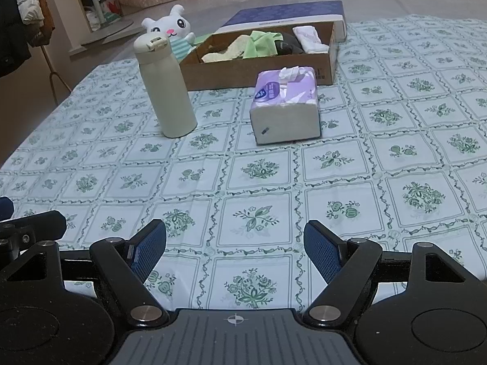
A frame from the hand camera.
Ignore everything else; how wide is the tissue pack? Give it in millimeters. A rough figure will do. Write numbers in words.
ninety-five millimetres
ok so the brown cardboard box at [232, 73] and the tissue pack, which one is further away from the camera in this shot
the brown cardboard box
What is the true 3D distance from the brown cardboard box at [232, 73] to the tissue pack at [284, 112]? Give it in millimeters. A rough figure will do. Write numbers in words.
two hundred twenty-nine millimetres
